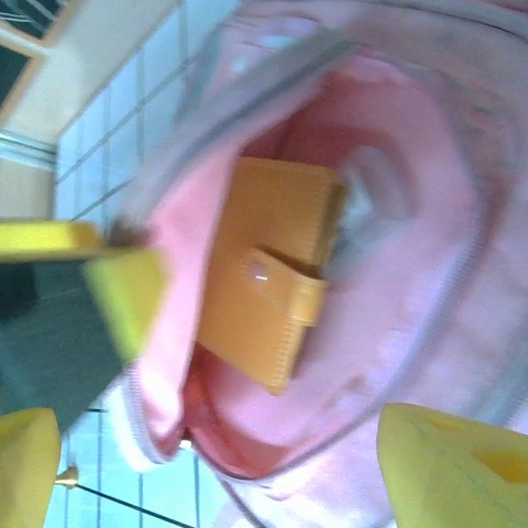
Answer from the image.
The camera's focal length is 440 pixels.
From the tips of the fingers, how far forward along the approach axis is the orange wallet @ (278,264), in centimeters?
That'd be 11 centimeters.
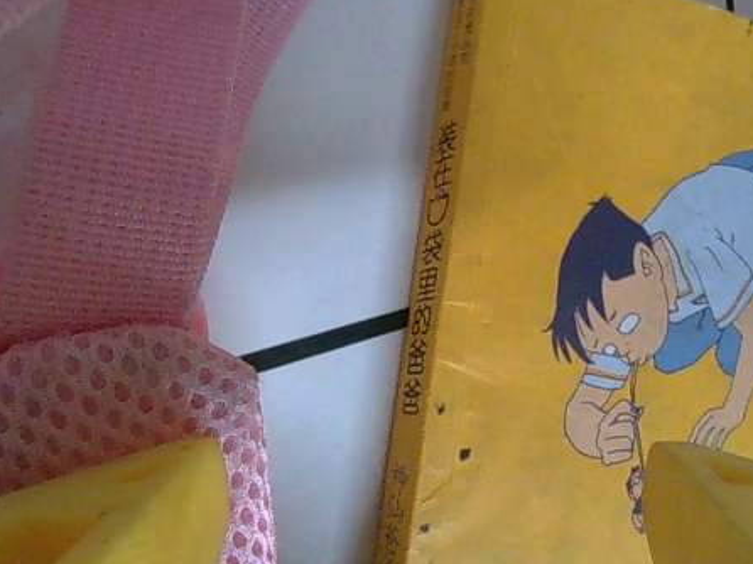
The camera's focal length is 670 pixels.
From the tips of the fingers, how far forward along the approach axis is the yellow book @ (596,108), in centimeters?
That'd be 7 centimeters.
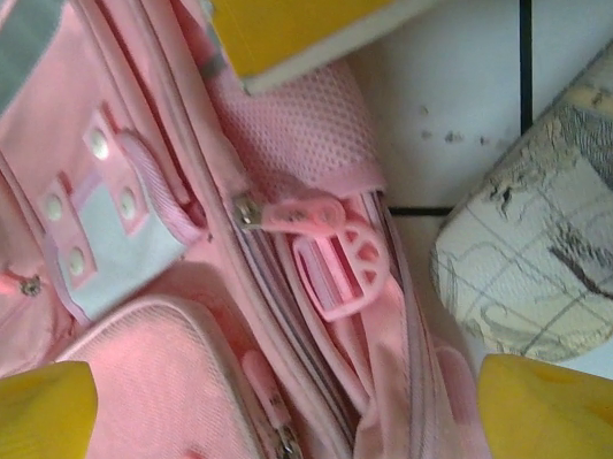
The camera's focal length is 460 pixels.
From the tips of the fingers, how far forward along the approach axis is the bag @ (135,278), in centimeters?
That'd be 11 centimeters.
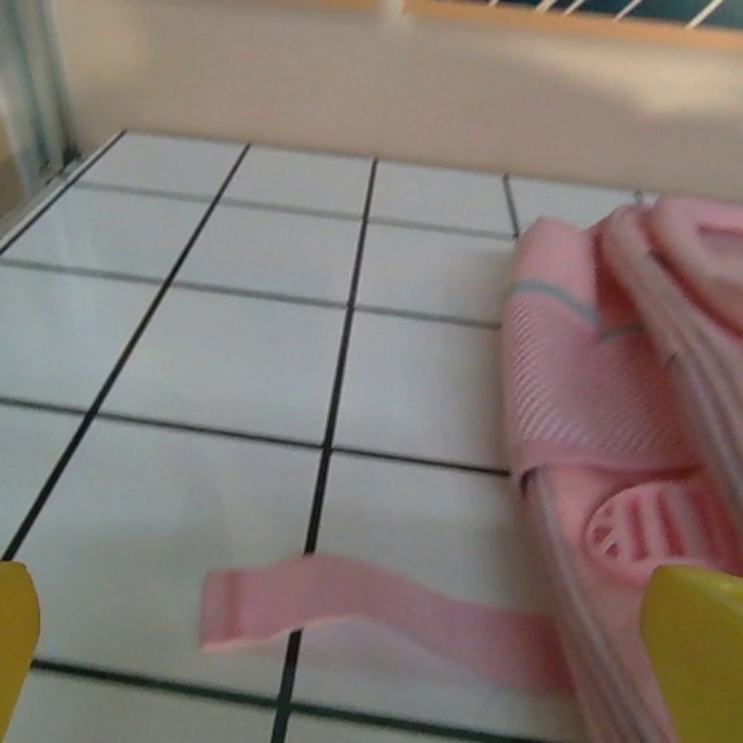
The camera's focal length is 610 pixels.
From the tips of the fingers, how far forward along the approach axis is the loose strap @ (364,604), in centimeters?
That'd be 8 centimeters.
